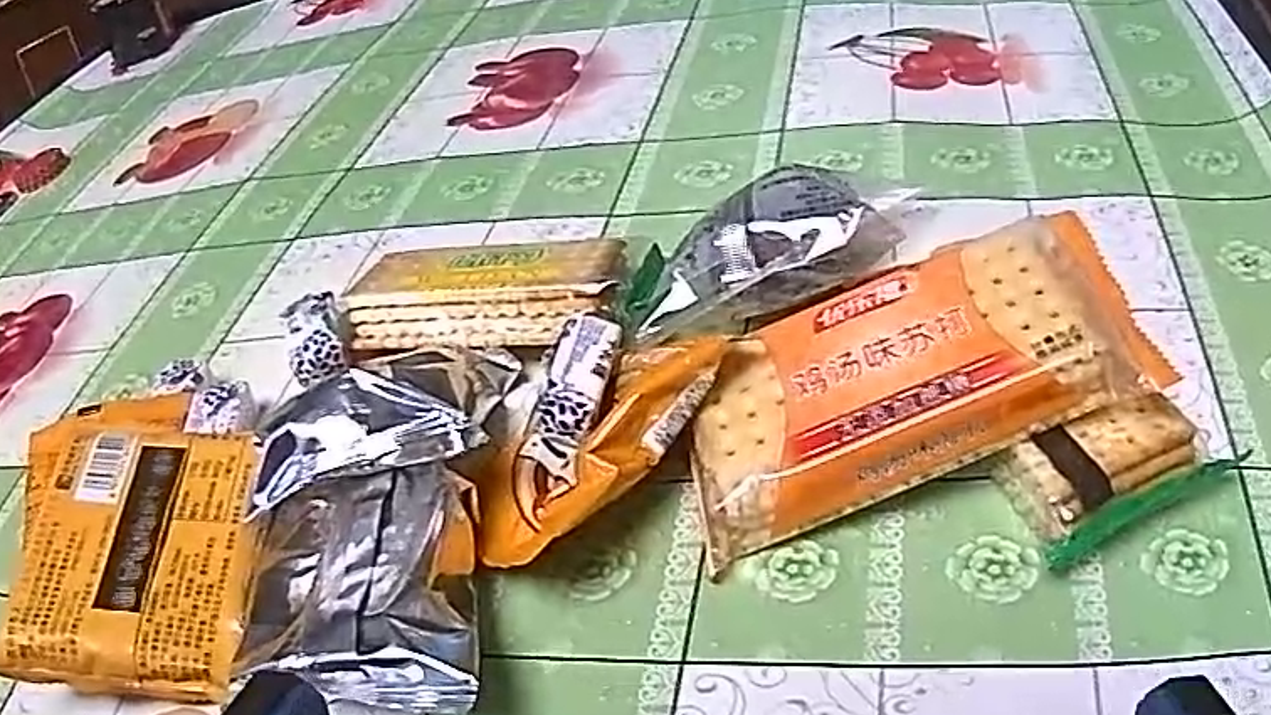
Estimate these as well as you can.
**Question:** From the image, estimate how long the orange soda-cracker pack at (x=927, y=367) really is. [cm] Reply in plain English.
**Answer:** Lengthwise, the orange soda-cracker pack at (x=927, y=367) comes in at around 11.6 cm.

**Question:** Find the distance between the orange soda-cracker pack at (x=927, y=367) and the camera. [cm] Reply in plain English.
**Answer:** Measured from the camera, the orange soda-cracker pack at (x=927, y=367) is 24.7 cm away.

